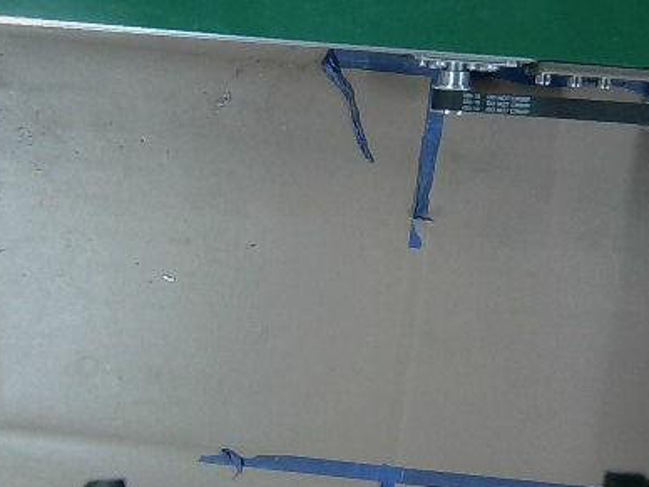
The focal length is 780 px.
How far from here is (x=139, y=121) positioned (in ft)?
1.424

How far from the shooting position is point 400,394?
1.517ft

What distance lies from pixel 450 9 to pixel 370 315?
0.182 meters

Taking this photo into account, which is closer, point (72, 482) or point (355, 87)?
point (355, 87)

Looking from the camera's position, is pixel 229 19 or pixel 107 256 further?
pixel 107 256

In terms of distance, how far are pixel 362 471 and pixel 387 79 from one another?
23.1 centimetres

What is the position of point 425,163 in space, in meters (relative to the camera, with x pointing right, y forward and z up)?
(0.057, 0.438, 0.045)

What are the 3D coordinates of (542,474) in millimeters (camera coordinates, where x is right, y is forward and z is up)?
(129, 471, -137)

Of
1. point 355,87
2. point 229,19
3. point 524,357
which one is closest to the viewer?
point 229,19

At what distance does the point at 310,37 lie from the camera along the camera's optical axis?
35.6cm

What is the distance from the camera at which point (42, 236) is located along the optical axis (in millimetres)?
446

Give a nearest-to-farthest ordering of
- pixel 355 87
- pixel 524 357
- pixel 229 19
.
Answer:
pixel 229 19 < pixel 355 87 < pixel 524 357

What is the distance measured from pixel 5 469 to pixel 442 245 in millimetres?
295

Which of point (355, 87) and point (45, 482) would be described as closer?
point (355, 87)

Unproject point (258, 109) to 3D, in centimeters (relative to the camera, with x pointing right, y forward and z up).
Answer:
(-3.7, 43.3, 7.5)

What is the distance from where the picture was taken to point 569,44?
1.167 ft

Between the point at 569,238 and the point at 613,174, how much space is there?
0.140 ft

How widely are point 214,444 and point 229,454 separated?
0.011 meters

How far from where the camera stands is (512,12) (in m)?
0.354

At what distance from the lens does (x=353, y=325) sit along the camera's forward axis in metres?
0.455

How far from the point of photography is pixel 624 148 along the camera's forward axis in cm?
43.6

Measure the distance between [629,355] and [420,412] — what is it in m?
0.125

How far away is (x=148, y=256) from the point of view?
44.8cm
